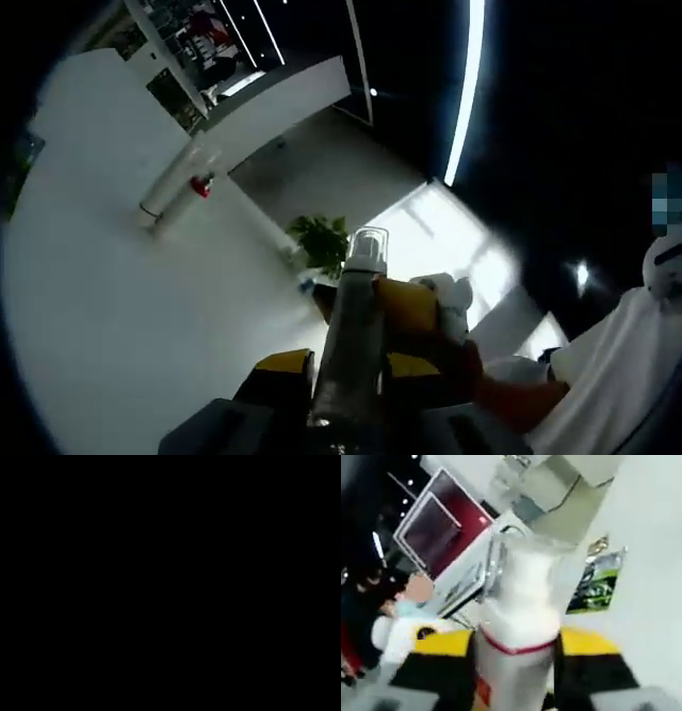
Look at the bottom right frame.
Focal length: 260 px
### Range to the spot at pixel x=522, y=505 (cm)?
approximately 443 cm

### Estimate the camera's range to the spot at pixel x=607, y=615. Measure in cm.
approximately 43 cm

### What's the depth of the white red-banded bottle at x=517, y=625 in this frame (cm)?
approximately 11 cm

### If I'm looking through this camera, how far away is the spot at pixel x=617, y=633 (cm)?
approximately 38 cm

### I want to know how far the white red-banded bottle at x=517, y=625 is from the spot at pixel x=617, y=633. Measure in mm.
approximately 329 mm

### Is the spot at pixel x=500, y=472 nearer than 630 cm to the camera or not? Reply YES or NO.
YES

